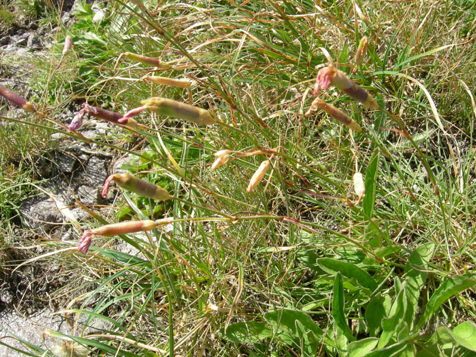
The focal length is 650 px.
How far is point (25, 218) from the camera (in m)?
0.39
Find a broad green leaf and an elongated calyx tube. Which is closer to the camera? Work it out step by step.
Broad green leaf: pixel (416, 277), depth: about 27.4 cm
Elongated calyx tube: pixel (115, 231), depth: about 22.6 cm
Comparison: 22.6 < 27.4
Closer: elongated calyx tube
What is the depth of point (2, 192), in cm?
39.0
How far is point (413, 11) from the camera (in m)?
0.35
